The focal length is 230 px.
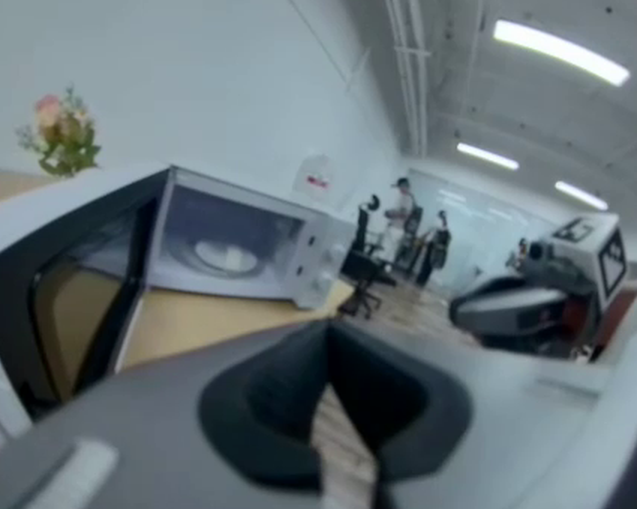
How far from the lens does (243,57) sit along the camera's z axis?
0.891 metres

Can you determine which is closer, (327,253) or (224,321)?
(224,321)

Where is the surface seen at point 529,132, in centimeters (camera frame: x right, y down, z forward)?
(347.9, -180.9, 245.7)

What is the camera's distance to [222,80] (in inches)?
34.80

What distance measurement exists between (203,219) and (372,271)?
118.7 centimetres

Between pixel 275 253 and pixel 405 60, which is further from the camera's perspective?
pixel 405 60

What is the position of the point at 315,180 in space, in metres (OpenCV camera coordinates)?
(-0.027, -0.613, 1.797)

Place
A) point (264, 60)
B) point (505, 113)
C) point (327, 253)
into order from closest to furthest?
point (327, 253) < point (264, 60) < point (505, 113)

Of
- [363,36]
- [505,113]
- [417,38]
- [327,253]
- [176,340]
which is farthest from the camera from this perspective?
[505,113]

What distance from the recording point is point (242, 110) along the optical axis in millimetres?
1082

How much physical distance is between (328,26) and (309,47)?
317 millimetres

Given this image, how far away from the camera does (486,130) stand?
2.978 m

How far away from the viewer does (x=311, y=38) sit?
3.719 feet

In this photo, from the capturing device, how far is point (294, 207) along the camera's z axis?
0.466 m

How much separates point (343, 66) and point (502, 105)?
8.858 ft

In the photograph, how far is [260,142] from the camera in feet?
4.336

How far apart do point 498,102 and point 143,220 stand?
4.139 m

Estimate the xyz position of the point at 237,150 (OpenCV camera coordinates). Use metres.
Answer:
(-0.494, -0.607, 1.212)

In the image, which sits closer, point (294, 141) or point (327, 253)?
point (327, 253)

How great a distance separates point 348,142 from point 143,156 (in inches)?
78.68

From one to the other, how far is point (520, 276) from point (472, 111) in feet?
13.708

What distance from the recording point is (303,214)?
48.6 cm

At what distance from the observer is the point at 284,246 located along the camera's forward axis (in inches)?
21.97
